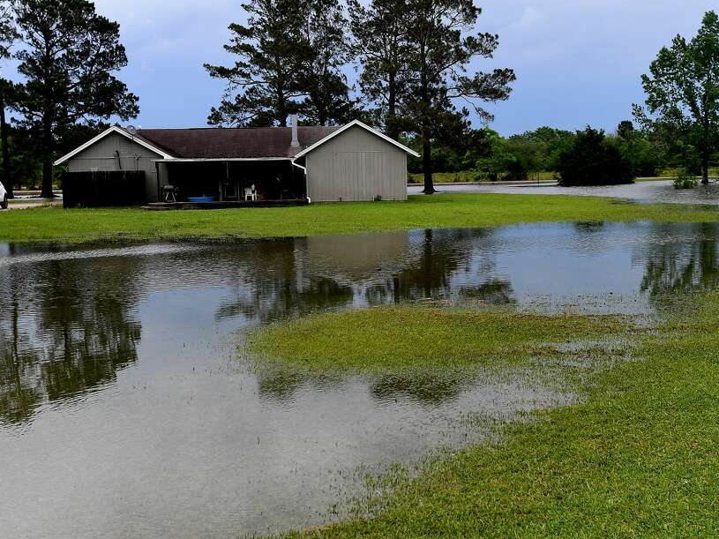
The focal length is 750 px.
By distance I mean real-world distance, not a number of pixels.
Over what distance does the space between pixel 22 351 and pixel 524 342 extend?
22.6 feet

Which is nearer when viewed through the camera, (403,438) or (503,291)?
(403,438)

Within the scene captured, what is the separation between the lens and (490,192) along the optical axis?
2155 inches

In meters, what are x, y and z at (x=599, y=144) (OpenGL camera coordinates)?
(22.59, 11.81, -69.76)

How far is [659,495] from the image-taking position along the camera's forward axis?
5.04 metres

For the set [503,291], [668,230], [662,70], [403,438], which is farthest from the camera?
[662,70]

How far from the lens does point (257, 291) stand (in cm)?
1493

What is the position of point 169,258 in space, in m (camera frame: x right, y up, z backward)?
(-5.02, 0.28, -20.53)

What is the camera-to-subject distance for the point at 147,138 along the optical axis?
47.4 metres

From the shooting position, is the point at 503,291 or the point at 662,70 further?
the point at 662,70

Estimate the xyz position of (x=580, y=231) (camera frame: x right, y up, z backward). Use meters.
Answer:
(7.72, 1.33, -25.84)

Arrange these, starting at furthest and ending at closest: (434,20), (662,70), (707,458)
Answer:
(662,70) → (434,20) → (707,458)

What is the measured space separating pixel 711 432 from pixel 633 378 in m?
1.87

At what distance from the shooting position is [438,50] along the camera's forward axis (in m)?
54.7

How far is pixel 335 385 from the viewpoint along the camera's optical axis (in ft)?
27.8

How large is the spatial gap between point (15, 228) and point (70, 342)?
2215 centimetres

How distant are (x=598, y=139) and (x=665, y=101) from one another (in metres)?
7.74

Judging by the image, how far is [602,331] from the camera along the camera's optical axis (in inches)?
412

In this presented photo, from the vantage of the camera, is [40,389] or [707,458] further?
[40,389]

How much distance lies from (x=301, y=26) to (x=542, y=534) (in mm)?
63737

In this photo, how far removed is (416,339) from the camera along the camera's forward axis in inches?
412

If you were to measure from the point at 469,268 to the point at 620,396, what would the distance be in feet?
32.9

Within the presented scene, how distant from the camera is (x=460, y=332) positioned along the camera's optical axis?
10818 mm
